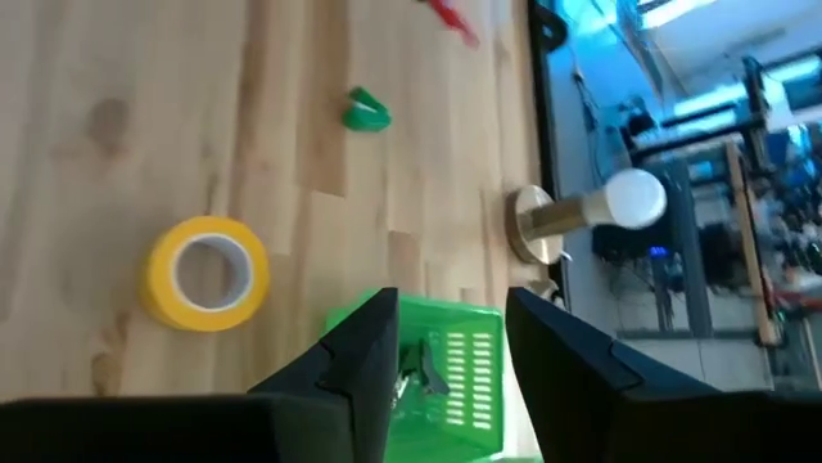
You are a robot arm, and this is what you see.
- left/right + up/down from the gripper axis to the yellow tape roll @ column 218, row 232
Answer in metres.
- Left 0.121 metres, then down 0.025 metres.
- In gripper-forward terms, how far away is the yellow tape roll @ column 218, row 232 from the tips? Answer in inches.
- 4.6 inches.
